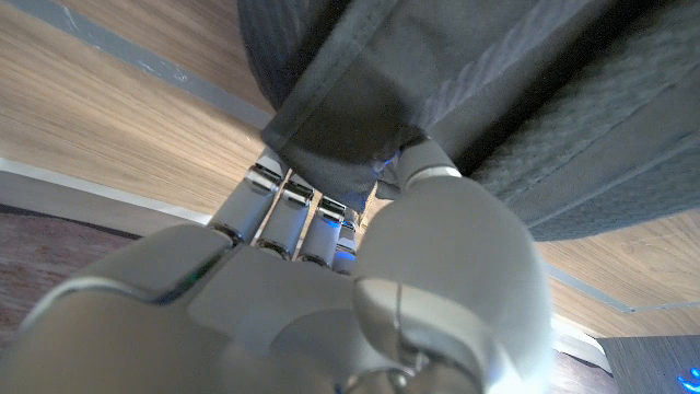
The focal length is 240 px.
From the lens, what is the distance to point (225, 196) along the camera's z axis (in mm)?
288

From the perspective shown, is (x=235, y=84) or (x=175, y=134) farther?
(x=175, y=134)

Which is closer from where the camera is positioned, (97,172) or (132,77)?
(132,77)

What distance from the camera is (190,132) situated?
214 mm

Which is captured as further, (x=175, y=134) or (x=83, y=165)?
(x=83, y=165)

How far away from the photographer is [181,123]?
8.11 inches

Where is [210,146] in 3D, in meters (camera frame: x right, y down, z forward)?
(-0.124, -0.048, 0.224)

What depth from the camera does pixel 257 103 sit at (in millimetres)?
180

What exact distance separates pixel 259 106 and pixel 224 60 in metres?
0.03

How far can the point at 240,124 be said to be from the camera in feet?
0.65

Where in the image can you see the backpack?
[492,88]

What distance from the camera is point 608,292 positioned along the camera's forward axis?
0.36 metres

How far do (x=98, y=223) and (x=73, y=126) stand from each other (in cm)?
10.1

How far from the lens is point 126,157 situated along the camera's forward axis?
0.25m

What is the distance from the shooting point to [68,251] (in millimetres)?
244

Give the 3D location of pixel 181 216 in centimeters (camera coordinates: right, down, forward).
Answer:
(-21.1, 1.6, 31.2)

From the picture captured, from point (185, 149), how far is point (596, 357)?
898 mm

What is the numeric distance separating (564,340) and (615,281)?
0.27 metres
